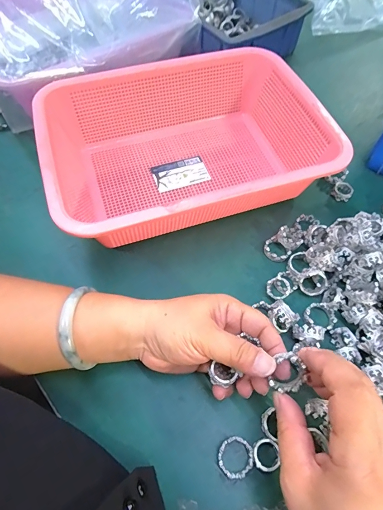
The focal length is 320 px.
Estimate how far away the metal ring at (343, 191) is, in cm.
39.2
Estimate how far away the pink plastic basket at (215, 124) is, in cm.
36.9
